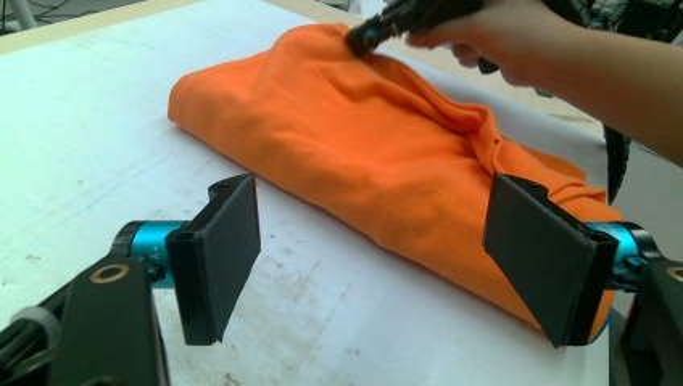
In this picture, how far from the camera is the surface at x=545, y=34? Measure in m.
~0.28 meters
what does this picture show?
it shows a gripper's open black jaws in front of an orange cloth on a white table, with someone's hand holding a black device against the cloth.
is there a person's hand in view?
yes, at the top right
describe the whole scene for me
an orange cloth is lying folded or bunched up on a white, slightly scuffed table. two black gripper jaws with blue parts are in the foreground, one on each side. at the top right, a person's hand is holding a black tool or gripper against the cloth.
